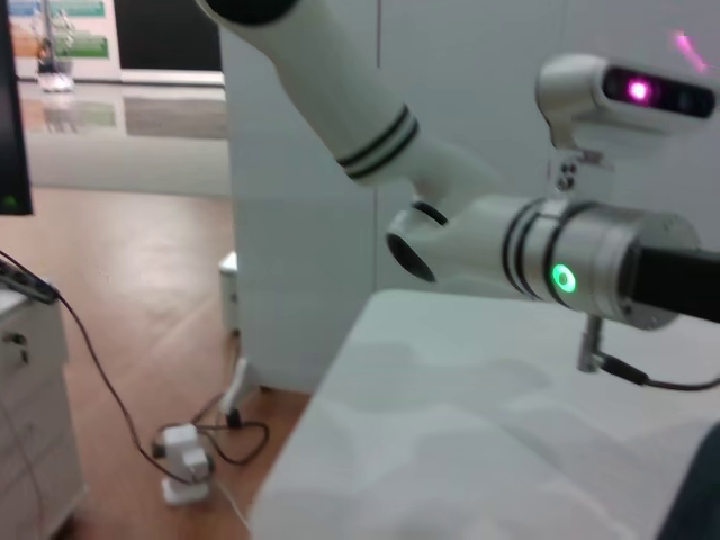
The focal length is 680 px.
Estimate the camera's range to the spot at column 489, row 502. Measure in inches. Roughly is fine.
18 inches
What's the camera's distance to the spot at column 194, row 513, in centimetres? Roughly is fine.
154 centimetres
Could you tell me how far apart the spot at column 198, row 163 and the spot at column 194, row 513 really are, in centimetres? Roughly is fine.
337 centimetres
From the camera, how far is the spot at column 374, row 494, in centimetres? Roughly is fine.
45 centimetres
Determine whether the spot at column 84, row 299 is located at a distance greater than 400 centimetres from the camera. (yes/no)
no
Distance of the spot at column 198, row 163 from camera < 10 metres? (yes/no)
yes
